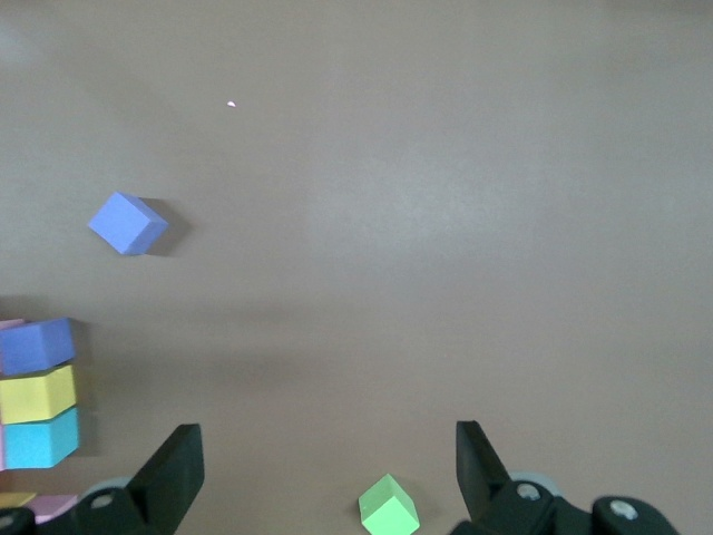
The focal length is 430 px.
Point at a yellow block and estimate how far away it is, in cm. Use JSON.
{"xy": [30, 396], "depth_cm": 56.5}
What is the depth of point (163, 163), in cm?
61.1
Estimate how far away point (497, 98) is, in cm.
62.4
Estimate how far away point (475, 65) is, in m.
0.620
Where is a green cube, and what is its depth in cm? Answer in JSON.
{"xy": [387, 507], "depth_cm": 59.5}
